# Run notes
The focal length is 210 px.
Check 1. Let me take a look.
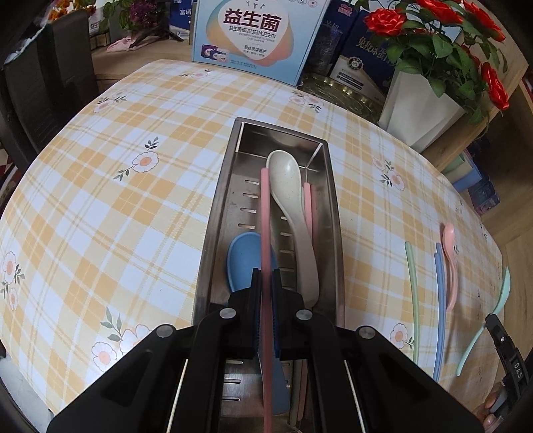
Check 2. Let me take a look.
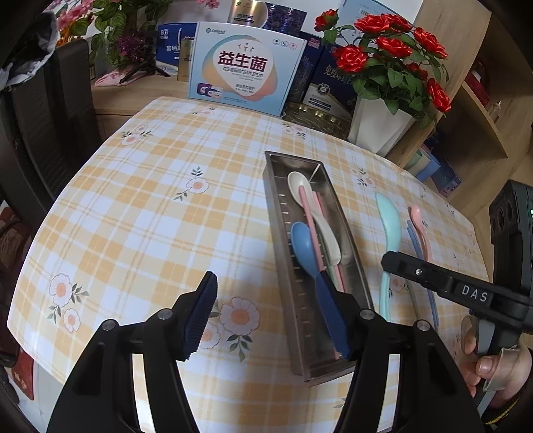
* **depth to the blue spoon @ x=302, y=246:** 22.7cm
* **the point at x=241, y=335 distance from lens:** 17.7cm
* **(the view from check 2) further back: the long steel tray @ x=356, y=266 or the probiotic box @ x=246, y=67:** The probiotic box
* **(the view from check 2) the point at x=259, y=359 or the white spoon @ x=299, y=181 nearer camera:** The point at x=259, y=359
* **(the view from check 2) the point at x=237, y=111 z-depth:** 43.1cm
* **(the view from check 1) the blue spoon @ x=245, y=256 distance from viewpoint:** 14.6cm
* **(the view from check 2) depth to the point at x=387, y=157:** 52.4cm
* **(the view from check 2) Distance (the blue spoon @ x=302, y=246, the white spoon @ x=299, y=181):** 11.6cm
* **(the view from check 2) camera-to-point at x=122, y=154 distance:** 26.9cm
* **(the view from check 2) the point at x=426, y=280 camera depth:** 11.9cm
